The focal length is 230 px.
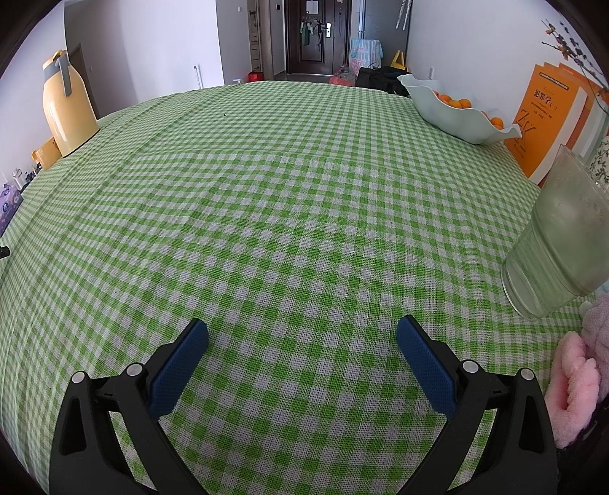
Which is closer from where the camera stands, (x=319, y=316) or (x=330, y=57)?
(x=319, y=316)

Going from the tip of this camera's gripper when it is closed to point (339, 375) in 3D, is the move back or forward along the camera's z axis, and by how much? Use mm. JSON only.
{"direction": "back", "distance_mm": 26}

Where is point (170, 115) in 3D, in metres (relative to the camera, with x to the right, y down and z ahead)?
(-0.246, -0.256, 0.332)

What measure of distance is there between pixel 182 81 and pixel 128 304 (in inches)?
111.63

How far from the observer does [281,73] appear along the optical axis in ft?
10.40

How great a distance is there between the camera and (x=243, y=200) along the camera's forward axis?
0.580 feet

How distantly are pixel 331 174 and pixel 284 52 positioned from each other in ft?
14.14

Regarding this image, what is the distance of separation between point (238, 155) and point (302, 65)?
4280 millimetres

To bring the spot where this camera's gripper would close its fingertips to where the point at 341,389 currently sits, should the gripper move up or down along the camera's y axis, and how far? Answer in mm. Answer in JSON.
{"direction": "down", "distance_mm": 30}

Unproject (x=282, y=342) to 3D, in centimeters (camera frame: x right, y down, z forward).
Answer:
(-1.0, 4.6, 11.4)

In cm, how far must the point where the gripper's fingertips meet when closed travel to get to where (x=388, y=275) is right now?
5.7

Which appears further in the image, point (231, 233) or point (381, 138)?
point (381, 138)

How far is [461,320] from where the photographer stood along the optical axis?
0.12 meters

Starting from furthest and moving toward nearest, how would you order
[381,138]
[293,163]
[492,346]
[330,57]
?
[330,57]
[381,138]
[293,163]
[492,346]

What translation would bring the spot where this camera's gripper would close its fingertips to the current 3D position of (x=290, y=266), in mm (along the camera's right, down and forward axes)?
(-8, -28, 12)

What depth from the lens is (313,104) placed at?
12.00 inches

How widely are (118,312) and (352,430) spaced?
0.16m

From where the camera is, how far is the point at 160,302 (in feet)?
0.41

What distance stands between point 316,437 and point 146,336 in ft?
0.36

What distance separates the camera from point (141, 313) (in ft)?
0.39

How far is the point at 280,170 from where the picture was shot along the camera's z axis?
20.0 centimetres

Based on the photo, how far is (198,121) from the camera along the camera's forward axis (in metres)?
0.29

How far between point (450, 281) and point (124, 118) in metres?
0.71

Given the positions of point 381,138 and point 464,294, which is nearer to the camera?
point 464,294

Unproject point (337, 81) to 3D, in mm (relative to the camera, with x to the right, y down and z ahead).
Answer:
(353, -1689, 1843)

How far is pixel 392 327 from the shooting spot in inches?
4.63

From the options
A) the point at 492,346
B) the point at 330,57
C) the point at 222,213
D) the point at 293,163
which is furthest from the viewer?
the point at 330,57
